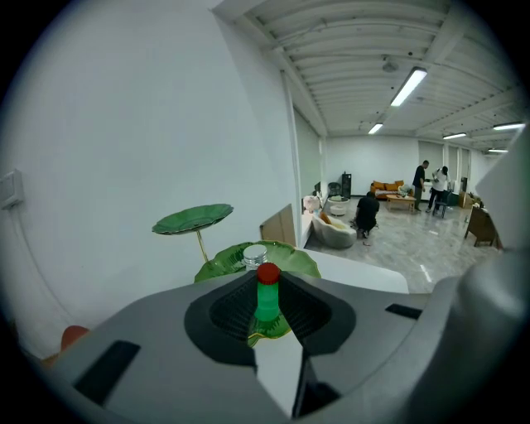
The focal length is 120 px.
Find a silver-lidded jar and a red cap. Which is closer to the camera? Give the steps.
Silver-lidded jar: pixel (254, 255), depth ≈ 15.6 cm
Red cap: pixel (267, 272), depth ≈ 10.3 cm
Compare the depths: 10.3 < 15.6
Closer to the camera: red cap
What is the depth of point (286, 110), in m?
1.26
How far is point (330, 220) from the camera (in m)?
2.40
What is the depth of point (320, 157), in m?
4.55
